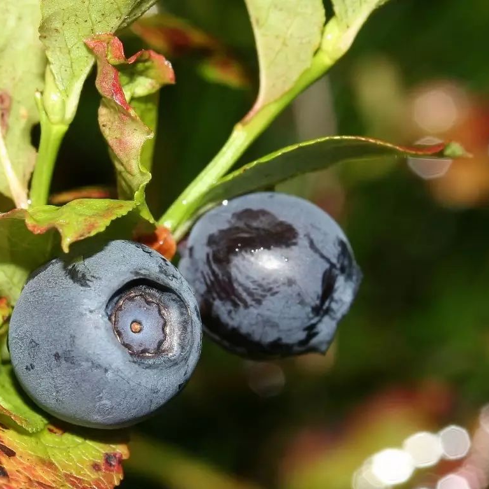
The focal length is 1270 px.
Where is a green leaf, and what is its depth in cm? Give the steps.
Location: (317, 160)
Edges: (207, 192), (456, 143)
Size in the image = √((456 − 207)² + (192 − 143)²) = 254 px
True size ≈ 1.1 cm
Distance = focal length × true size / size in the image = 1270 × 1.1 / 254 = 5.5 cm
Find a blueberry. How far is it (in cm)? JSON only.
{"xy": [105, 335], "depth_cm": 4.9}
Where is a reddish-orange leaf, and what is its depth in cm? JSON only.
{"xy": [8, 430], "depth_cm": 5.2}
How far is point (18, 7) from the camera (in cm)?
5.6
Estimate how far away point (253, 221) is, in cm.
5.6
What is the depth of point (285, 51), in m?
0.058
